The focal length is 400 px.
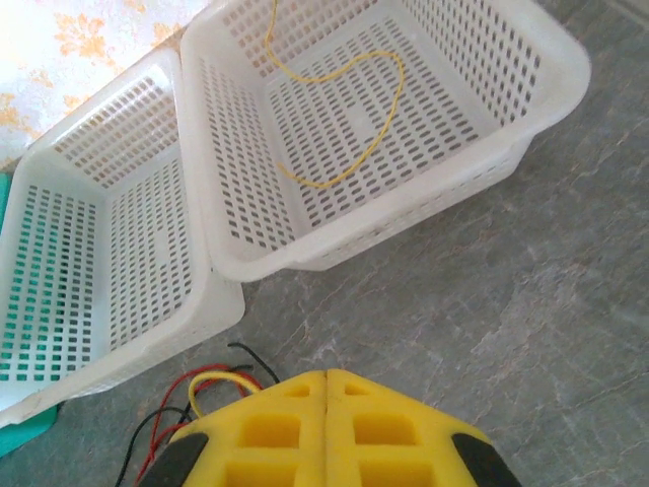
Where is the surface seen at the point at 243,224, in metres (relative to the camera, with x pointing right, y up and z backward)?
(-0.068, 0.012, -0.318)

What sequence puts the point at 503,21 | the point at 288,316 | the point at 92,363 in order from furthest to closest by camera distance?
1. the point at 288,316
2. the point at 92,363
3. the point at 503,21

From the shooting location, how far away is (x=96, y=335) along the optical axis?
1.458 feet

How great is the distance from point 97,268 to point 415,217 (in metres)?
0.403

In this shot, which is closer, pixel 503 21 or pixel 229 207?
pixel 503 21

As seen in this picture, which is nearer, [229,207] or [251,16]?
[229,207]

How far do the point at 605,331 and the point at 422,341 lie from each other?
0.118 metres

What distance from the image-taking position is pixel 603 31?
33.9cm

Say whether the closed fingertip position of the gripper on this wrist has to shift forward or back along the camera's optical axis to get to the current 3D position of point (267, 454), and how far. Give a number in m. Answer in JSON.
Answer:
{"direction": "back", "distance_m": 0.034}

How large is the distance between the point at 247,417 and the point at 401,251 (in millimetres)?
277

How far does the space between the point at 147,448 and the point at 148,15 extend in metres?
0.448

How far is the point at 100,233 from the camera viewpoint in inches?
20.53

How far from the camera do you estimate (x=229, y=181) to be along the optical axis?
33.8 centimetres

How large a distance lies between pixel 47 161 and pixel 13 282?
173 mm

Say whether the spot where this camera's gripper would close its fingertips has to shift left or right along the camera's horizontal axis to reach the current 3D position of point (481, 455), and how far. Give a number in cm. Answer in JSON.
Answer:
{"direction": "right", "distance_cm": 2.2}

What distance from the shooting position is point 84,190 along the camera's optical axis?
21.07 inches

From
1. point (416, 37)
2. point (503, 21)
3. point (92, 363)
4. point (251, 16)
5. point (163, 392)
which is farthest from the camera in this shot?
point (251, 16)

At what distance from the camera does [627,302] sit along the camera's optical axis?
253 mm

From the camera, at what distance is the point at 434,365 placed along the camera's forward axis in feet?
0.948

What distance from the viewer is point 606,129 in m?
0.301

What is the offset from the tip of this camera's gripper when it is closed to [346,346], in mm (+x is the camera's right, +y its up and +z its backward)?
(14, -52, -231)

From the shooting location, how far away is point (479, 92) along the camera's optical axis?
13.40 inches

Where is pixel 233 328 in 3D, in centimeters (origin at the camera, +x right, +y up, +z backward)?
(-9.1, -8.5, -38.1)

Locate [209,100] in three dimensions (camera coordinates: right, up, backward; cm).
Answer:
(-11.8, 13.8, -39.2)

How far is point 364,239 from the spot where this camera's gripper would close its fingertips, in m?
0.217

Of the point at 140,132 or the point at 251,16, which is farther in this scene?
the point at 140,132

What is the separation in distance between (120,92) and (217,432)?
50.8 centimetres
